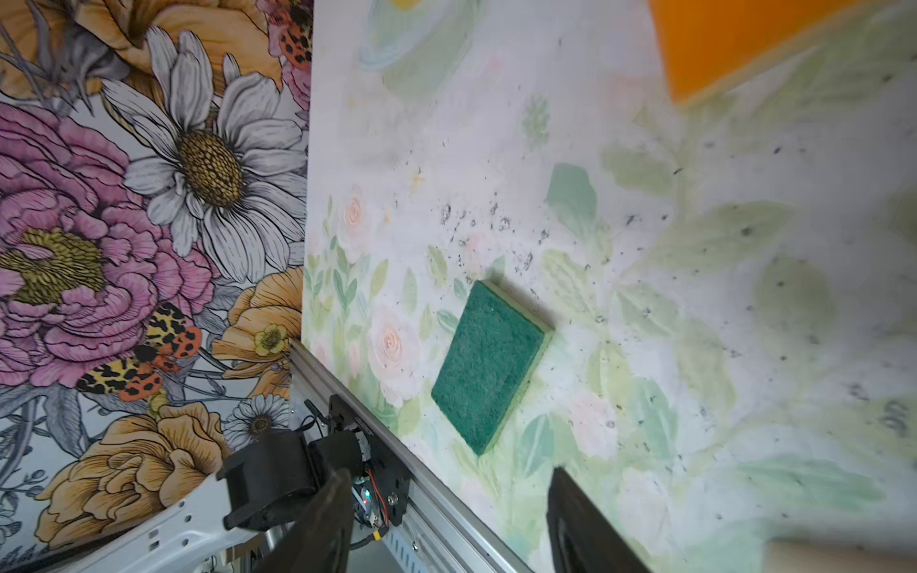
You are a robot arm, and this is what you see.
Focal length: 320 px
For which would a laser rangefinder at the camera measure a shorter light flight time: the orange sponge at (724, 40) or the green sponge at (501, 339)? The orange sponge
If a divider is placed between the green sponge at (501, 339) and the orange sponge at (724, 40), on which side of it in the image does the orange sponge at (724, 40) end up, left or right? Right
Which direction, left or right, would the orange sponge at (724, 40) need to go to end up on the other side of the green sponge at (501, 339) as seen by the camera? Left
